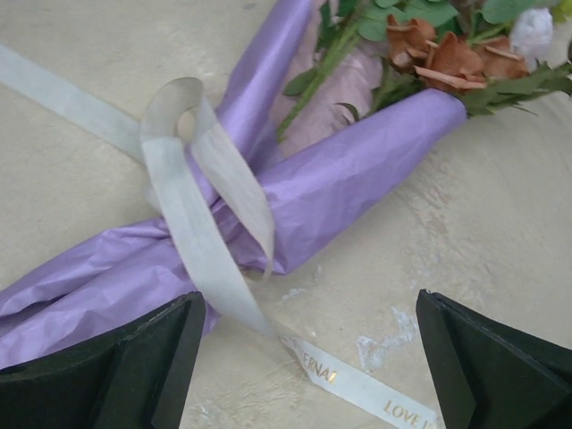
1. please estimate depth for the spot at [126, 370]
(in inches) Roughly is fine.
3 inches
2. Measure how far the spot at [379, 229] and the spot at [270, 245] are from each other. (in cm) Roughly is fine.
13 centimetres
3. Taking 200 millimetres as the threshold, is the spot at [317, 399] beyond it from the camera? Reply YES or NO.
YES
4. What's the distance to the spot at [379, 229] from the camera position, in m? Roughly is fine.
0.32 metres
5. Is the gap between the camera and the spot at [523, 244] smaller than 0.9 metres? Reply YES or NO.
YES
